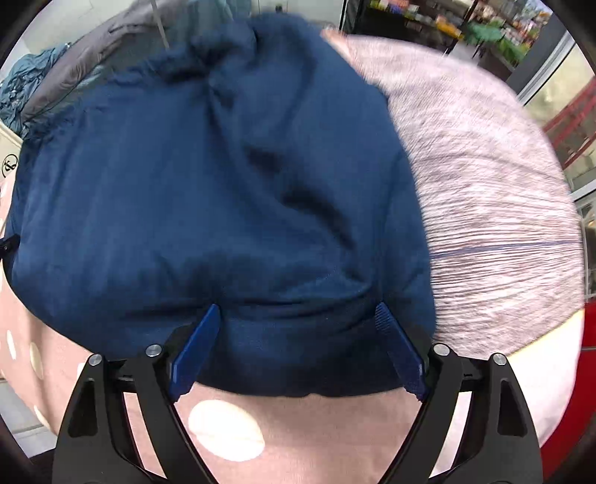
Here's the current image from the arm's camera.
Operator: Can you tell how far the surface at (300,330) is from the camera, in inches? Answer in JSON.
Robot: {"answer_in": 4.3}
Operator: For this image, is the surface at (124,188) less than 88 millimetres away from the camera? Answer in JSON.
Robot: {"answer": false}
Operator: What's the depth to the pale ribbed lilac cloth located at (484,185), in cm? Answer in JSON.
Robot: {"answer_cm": 13.3}
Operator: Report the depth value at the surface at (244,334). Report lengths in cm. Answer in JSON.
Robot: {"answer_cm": 11.0}
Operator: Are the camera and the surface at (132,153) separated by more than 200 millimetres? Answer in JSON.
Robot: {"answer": false}
